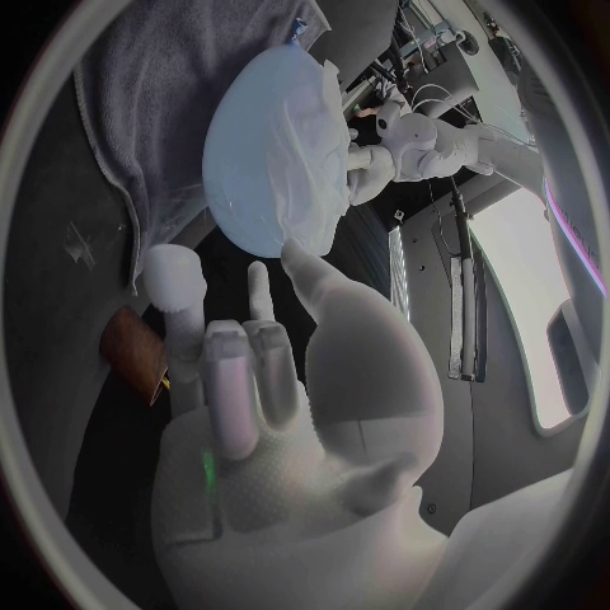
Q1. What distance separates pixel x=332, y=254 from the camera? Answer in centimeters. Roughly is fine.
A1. Approximately 133 cm.

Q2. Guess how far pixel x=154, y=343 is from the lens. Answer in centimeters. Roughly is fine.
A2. Approximately 21 cm.

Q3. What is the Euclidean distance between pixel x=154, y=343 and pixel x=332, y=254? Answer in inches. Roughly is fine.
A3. Approximately 50 in.

